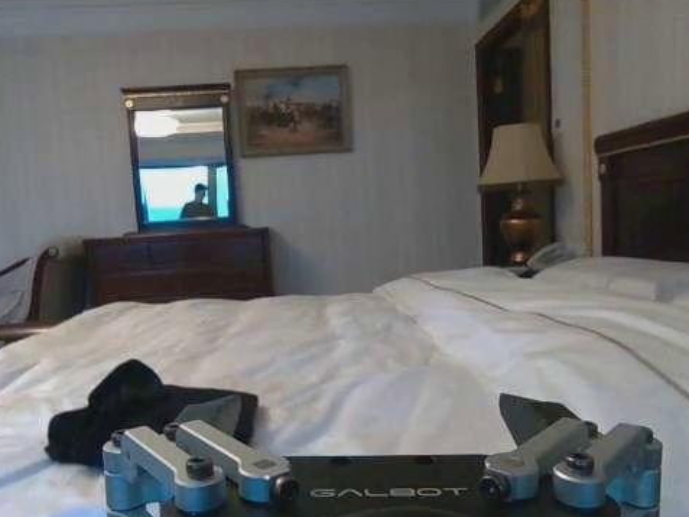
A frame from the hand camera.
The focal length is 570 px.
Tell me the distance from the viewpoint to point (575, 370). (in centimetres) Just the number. 74
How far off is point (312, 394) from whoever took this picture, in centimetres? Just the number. 97
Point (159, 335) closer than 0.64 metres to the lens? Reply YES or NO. NO
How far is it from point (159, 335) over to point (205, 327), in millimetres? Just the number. 125
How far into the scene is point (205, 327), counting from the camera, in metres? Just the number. 1.53
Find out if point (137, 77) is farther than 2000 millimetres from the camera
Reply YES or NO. YES
